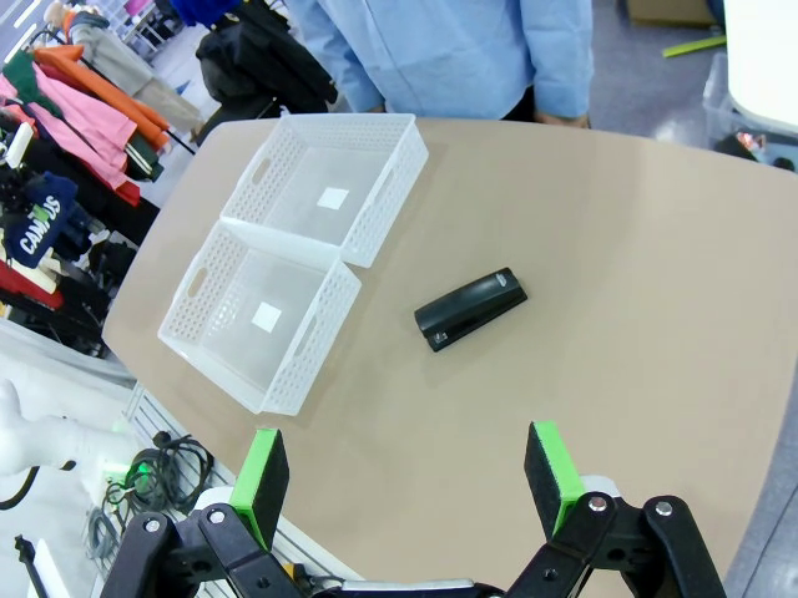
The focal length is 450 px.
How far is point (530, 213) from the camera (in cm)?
51.0
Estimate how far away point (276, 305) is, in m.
0.647
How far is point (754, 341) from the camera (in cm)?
33.8
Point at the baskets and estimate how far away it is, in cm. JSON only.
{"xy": [313, 338], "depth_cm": 53.1}
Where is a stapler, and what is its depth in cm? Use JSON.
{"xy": [470, 310], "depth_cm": 45.8}
